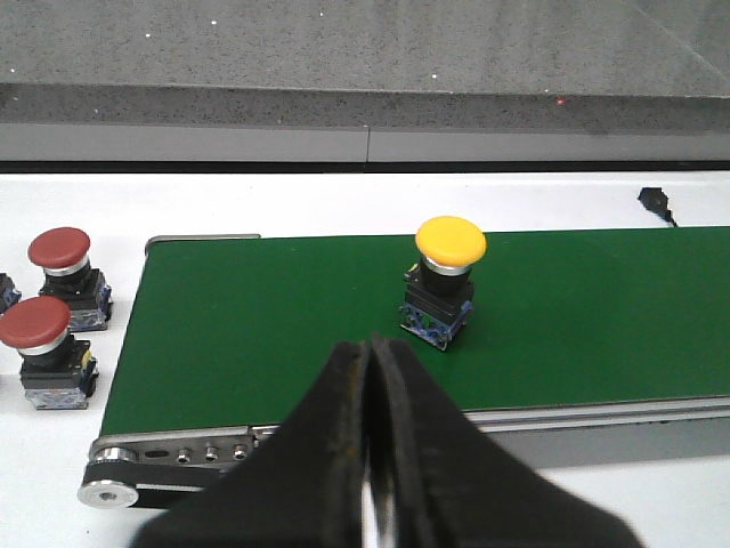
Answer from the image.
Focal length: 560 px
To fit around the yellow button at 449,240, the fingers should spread 37 millimetres.
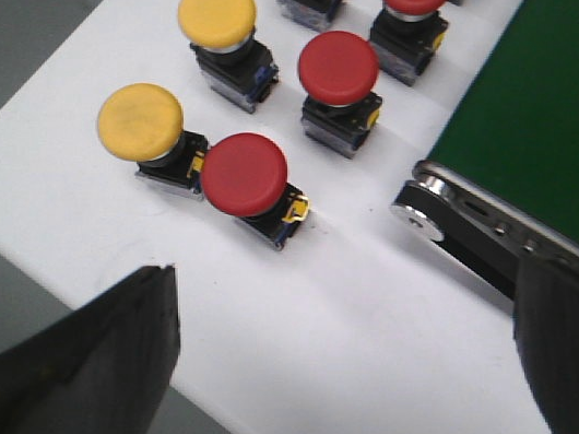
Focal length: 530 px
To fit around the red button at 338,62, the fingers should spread 37 millimetres.
